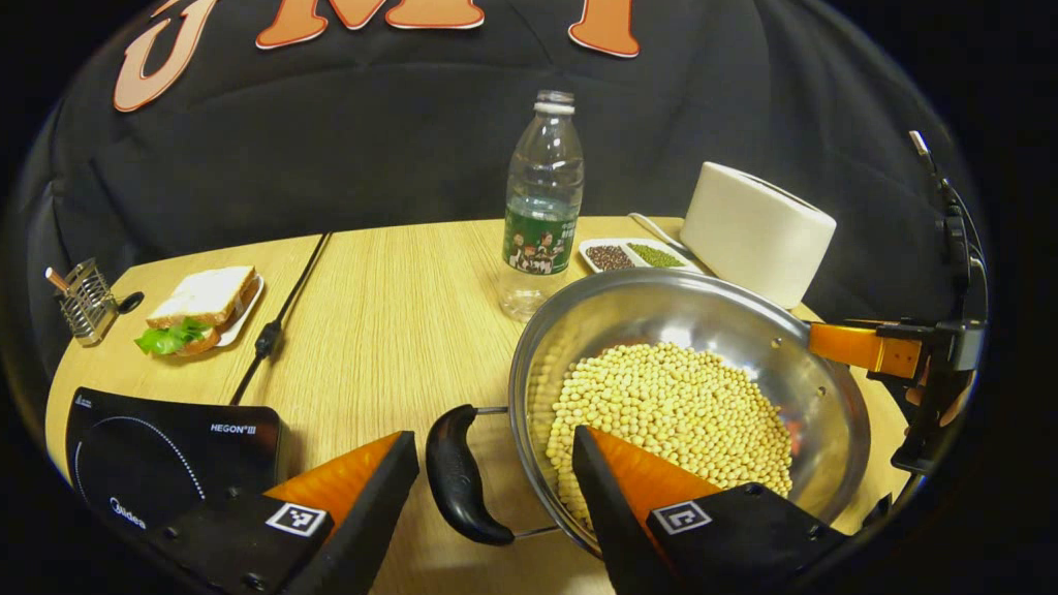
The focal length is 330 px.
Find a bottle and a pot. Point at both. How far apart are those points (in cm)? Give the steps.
Bottle: pixel (545, 182), depth ≈ 23.8 cm
Pot: pixel (632, 306), depth ≈ 24.0 cm
Gap across the image ≈ 12.8 cm
Depth gap = 24.0 − 23.8 = 0.2 cm
Total distance = √(gap across the image² + depth gap²) = √(12.8² + 0.2²) = 12.8 cm
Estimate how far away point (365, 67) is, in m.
0.321
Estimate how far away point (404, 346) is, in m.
0.272
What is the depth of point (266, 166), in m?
0.374
